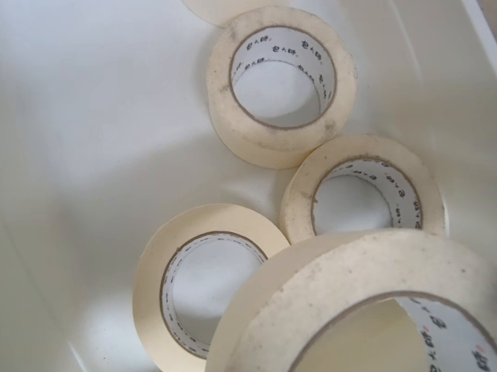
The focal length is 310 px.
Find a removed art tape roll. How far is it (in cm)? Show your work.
Pixel: (272, 34)
Edges: (228, 24), (323, 142)
Apparent size = sqrt((323 - 228)^2 + (142 - 24)^2) = 151 px
True size: about 11.1 cm
Depth = focal length * true size / apparent size = 310 * 11.1 / 151 = 22.8 cm
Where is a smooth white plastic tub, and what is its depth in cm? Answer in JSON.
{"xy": [41, 67], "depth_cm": 25.5}
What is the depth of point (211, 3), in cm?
25.1
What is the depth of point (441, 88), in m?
0.218
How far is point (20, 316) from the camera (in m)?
0.179
